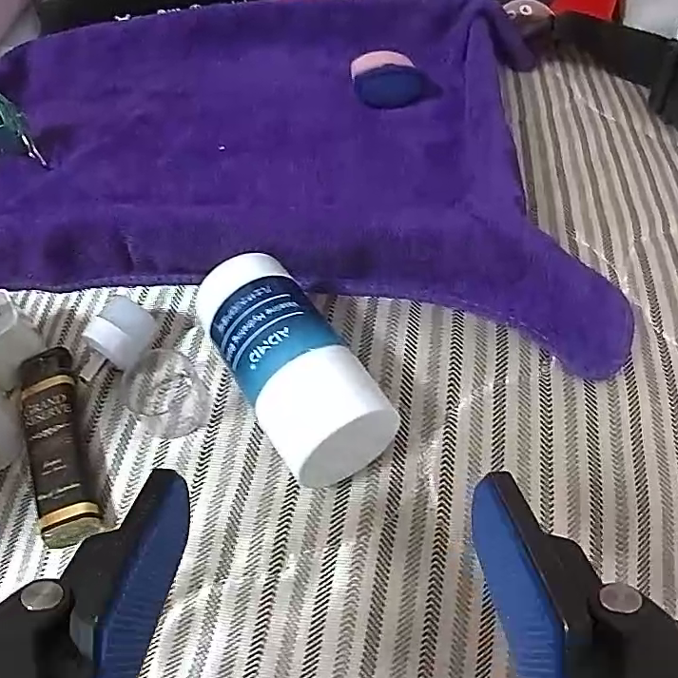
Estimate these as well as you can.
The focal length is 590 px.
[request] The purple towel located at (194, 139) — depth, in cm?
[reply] 29.3 cm
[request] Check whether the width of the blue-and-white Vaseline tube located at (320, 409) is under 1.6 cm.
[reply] no
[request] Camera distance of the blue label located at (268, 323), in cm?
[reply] 17.6 cm
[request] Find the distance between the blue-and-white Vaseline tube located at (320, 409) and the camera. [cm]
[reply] 15.9 cm
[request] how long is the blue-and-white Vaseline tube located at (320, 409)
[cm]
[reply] 8.0 cm
